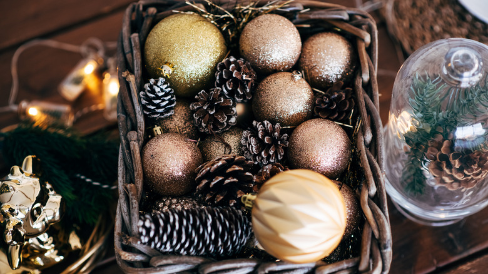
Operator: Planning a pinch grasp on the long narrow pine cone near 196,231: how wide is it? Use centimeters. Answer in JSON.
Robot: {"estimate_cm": 4.2}
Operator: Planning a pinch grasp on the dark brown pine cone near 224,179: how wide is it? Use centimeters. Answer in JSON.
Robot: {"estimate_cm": 5.7}
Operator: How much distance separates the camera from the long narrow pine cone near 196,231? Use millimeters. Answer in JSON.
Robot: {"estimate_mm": 416}
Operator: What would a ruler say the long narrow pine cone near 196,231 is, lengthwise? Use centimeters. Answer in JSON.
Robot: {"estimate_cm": 10.1}
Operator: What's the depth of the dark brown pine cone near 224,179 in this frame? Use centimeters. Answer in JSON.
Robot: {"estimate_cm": 44.6}
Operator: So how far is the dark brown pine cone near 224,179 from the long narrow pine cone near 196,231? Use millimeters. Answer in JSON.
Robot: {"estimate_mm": 57}
